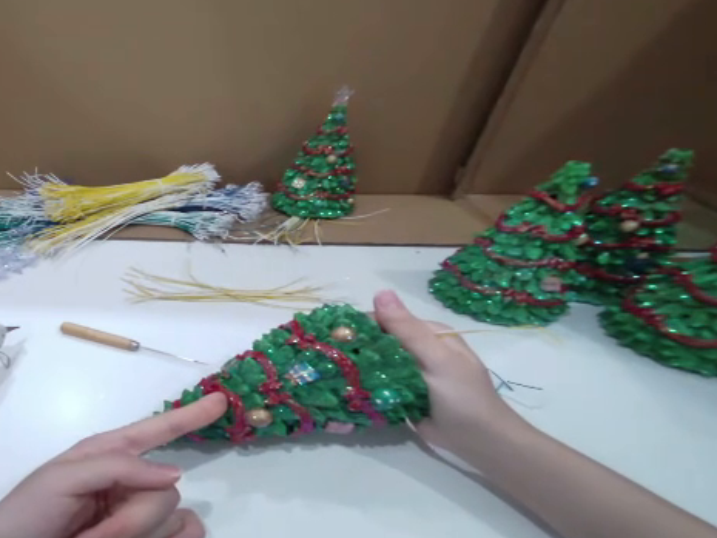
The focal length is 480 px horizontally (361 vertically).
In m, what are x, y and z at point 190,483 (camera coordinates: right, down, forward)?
(-0.090, 0.168, 0.278)

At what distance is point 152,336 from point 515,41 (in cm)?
58.2

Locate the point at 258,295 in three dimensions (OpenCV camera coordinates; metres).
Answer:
(-0.085, 0.035, 0.469)

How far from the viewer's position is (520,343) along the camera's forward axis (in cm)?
49.4

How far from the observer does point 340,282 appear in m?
0.520

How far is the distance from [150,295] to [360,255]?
0.243 m

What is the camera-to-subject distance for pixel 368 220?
673 mm

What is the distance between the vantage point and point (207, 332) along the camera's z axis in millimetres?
398

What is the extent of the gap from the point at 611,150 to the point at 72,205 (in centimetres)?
64.3

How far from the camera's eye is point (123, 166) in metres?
0.803

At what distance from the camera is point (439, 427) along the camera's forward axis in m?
0.319

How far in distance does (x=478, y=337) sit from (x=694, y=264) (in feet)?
0.496

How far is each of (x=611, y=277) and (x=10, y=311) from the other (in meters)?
0.528

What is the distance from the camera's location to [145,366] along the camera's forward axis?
1.134 ft

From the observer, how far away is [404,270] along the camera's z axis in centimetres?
56.9

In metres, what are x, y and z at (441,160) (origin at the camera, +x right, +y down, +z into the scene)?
(0.098, -0.188, 0.745)

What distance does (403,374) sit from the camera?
0.309 meters
